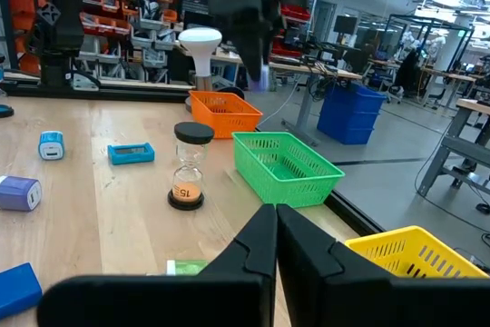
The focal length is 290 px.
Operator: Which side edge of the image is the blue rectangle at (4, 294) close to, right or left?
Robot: Left
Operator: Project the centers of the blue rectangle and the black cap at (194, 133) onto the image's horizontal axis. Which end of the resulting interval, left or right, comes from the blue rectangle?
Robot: Left
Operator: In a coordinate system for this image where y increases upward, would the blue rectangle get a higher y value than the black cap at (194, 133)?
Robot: No
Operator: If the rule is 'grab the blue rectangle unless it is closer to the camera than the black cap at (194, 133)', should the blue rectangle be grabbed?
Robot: No
